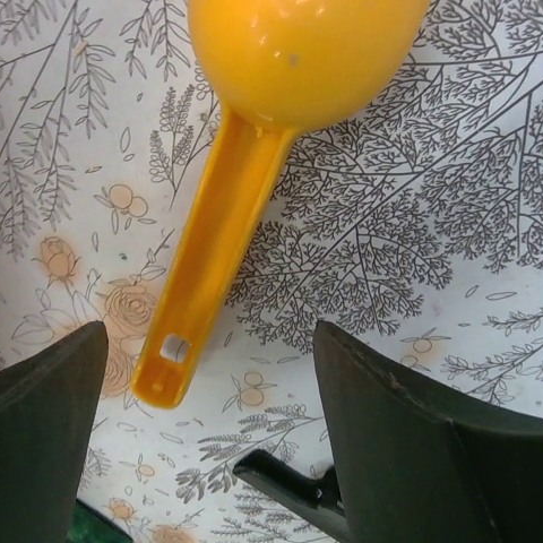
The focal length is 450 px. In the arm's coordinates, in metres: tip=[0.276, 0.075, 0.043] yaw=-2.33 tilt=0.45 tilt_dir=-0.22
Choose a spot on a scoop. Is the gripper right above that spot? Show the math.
Scoop: at (290, 67)
Going straight down, the gripper lands at: (217, 316)
Gap right in the image ~ 0.021 m
Gap up in the image ~ 0.082 m
Image right, in the arm's axes = (cos(yaw), sin(yaw)) = (cos(-2.33), sin(-2.33)) = (-0.688, -0.725)
Image up, in the arm's axes = (-sin(yaw), cos(yaw)) = (0.725, -0.688)
Move = gap right * image right + gap up * image up = 0.021 * (-0.688, -0.725) + 0.082 * (0.725, -0.688) = (0.045, -0.072) m
Goal = tip + move = (0.276, 0.075) + (0.045, -0.072) = (0.321, 0.003) m
Distance to move = sqrt(0.045**2 + (-0.072)**2) = 0.085 m
Lined up (within 0.02 m)? 0.085 >= 0.02, so no
